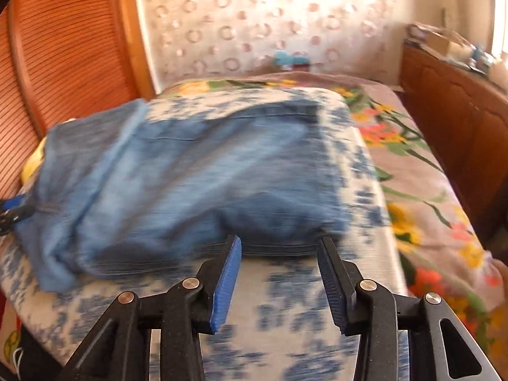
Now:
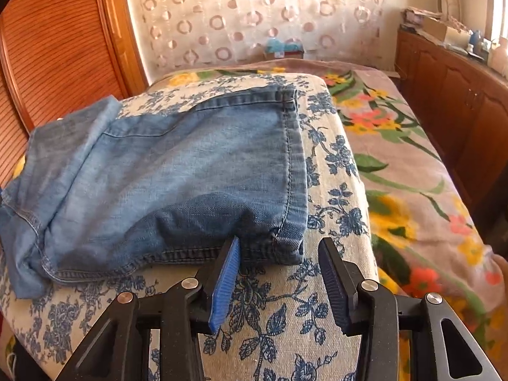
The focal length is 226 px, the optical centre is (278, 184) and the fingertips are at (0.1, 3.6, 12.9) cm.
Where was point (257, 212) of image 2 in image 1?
[302, 210]
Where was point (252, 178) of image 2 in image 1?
[290, 180]
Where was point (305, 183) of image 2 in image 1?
[336, 185]
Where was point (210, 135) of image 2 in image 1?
[247, 141]
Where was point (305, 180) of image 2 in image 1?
[336, 182]
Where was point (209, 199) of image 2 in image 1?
[258, 198]
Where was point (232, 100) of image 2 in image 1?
[264, 111]
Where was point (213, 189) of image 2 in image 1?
[257, 189]
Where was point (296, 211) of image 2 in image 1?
[331, 209]
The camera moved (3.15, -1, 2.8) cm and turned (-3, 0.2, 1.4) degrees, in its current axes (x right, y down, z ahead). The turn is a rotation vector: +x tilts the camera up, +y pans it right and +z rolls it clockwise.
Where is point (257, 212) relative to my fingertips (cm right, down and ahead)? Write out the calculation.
Same point in image 1: (302, 210)
Lens distortion: small
Corrected for the turn = (302, 210) rotated by (3, -0.2, -1.4) degrees = (302, 197)
Parallax in x = 302 - 257 = 45 px
Pixels from centre = 302 - 278 = 24 px
Depth = (focal length * move right - pixels from centre * move ahead) / parallax = (226 * 3.15 - 24 * 2.8) / 45 = (711.9 - 67.2) / 45 = 644.7 / 45 = 14.3 cm
Right of the camera = (x - centre x) * depth / focal length = (257 - 278) * 14.3 / 226 = -1.3 cm
Down from the camera = (y - centre y) * depth / focal length = (212 - 184) * 14.3 / 226 = 1.8 cm
From the fingertips = (right, down, depth) - fingertips = (-1.3, 1.8, 14.3) - (0.1, 3.6, 12.9) = (-1.4, -1.8, 1.4) cm
Between the fingers? no
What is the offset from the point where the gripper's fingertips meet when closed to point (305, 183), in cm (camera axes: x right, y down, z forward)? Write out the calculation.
Same point in image 1: (336, 185)
Lens distortion: too large to triangulate
Depth by eye ≈ 16.3 cm
Right of the camera = (x - centre x) * depth / focal length = (305 - 278) * 16.3 / 226 = 1.9 cm
Down from the camera = (y - centre y) * depth / focal length = (183 - 184) * 16.3 / 226 = -0.1 cm
From the fingertips = (right, down, depth) - fingertips = (1.9, -0.1, 16.3) - (0.1, 3.6, 12.9) = (1.8, -3.7, 3.4) cm
Between the fingers? no
